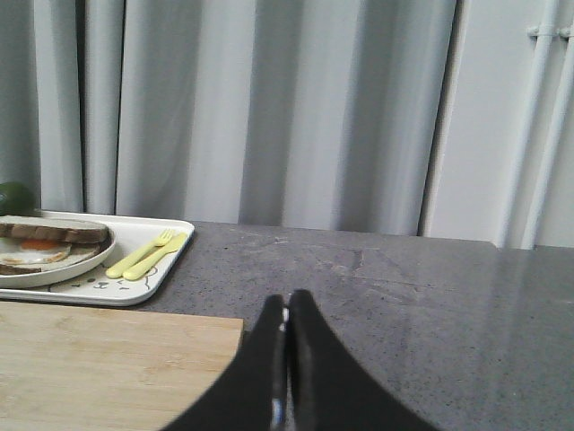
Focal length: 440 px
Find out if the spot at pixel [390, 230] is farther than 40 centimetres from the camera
Yes
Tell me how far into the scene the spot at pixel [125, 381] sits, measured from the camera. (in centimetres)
35.7 centimetres
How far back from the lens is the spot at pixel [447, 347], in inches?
18.2 inches
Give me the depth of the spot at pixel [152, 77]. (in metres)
0.740 metres
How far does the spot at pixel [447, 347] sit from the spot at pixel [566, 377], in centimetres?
11.0 centimetres
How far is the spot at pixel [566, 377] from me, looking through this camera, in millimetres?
428 millimetres
